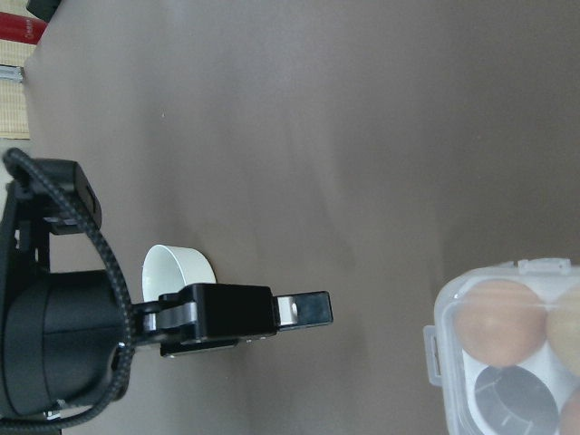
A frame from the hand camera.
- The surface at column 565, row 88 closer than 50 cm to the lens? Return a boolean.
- True
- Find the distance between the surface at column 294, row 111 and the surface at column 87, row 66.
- 573 mm.
